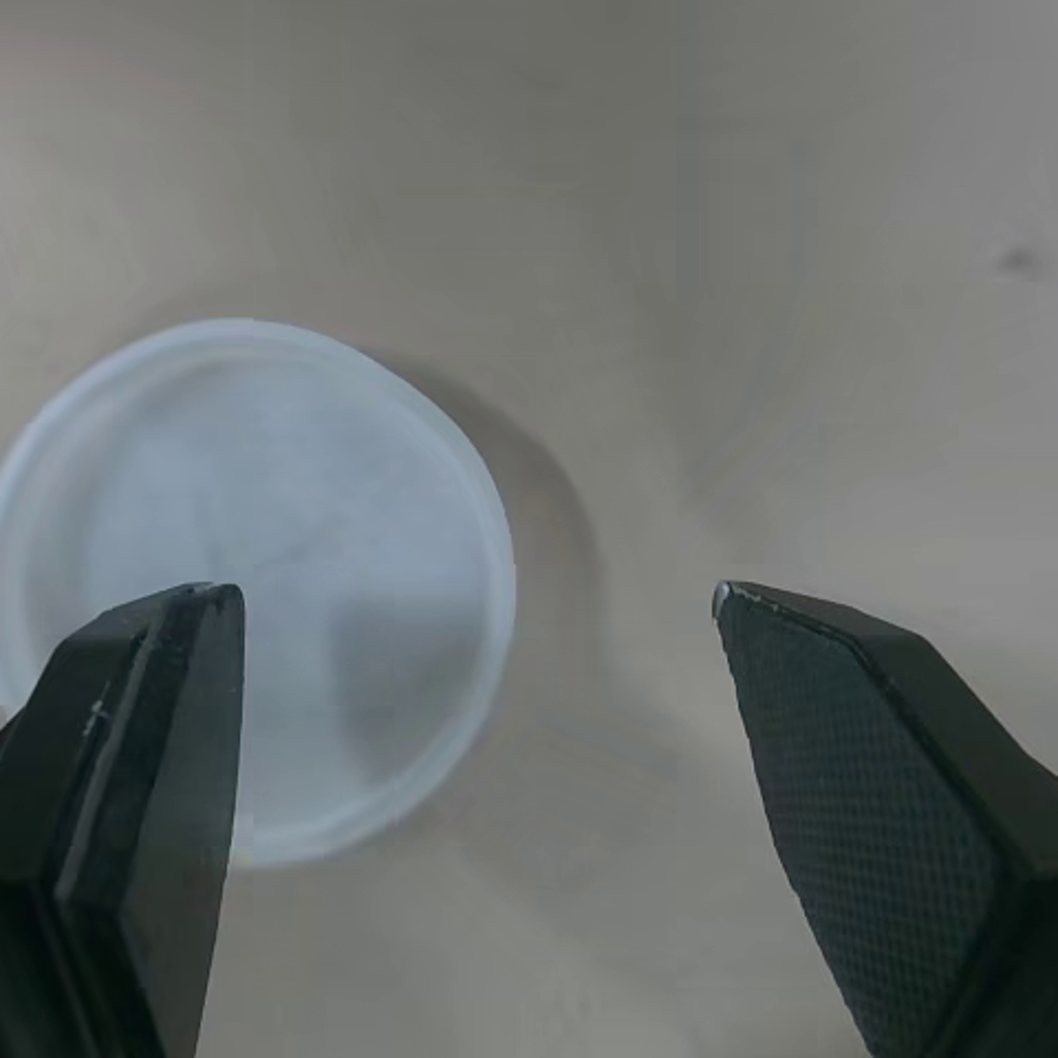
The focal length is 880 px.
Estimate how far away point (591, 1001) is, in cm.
10.7
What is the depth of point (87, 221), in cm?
11.6
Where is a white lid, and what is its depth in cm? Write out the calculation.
Location: (250, 452)
Edge pixels: (27, 428), (477, 726)
Size in pixels = sqrt((477 - 27)**2 + (726 - 428)**2) = 540 px
Actual size ~ 6.8 cm
Distance = focal length * actual size / size in pixels = 880 * 6.8 / 540 = 11.1 cm
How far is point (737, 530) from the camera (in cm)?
11.0
